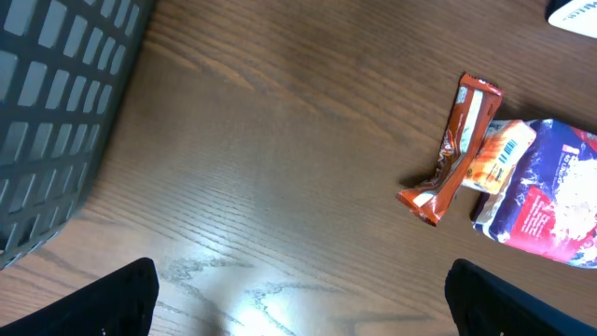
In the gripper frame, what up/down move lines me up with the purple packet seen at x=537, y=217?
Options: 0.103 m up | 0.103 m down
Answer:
0.103 m down
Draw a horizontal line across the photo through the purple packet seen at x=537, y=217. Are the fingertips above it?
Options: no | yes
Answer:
no
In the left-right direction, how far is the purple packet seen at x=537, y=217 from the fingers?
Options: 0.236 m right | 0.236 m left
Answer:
0.236 m right
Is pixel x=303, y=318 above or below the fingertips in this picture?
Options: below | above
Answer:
below
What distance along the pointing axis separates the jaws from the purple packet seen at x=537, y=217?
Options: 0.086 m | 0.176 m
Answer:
0.176 m
